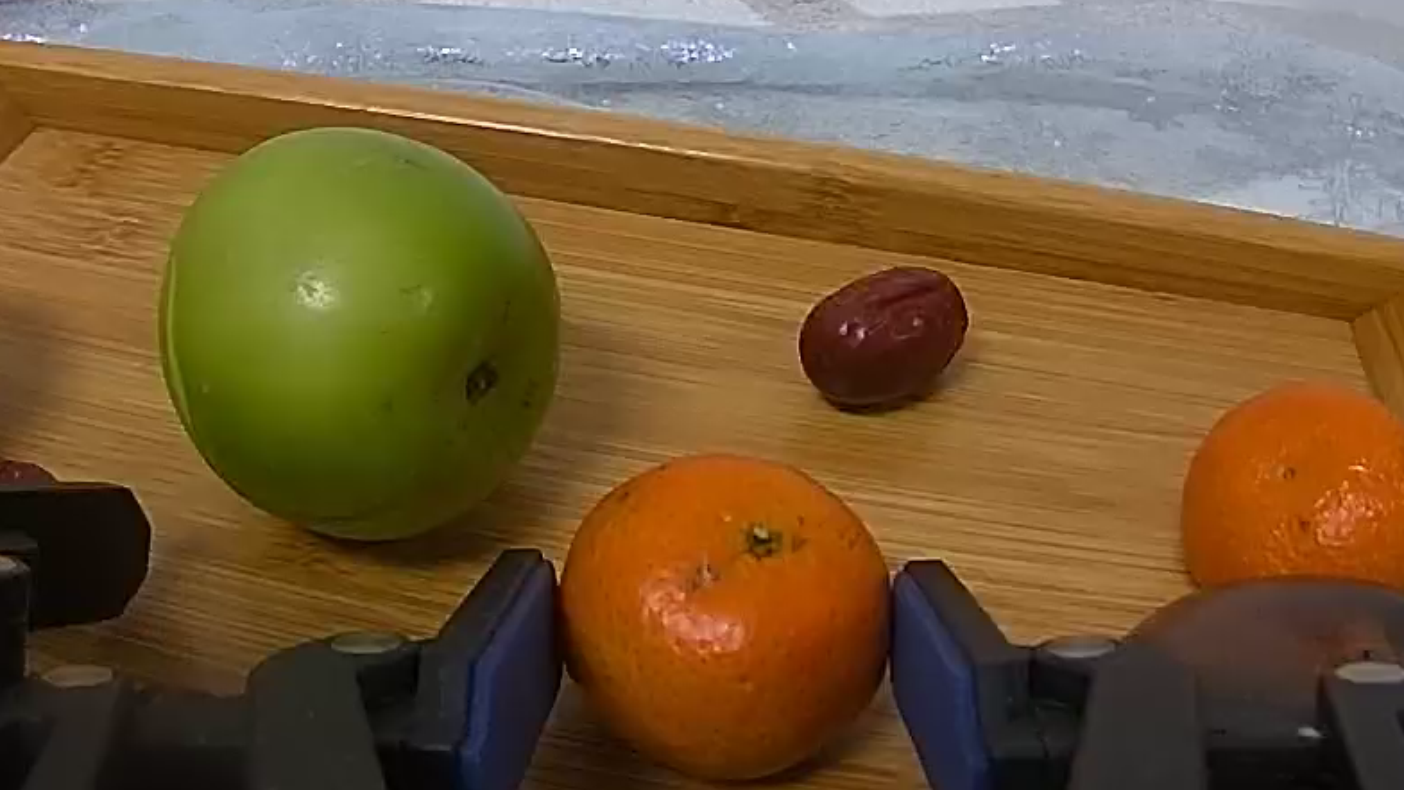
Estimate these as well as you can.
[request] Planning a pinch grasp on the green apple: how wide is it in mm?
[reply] Looks like 57 mm.
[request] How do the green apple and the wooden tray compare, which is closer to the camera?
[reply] the green apple
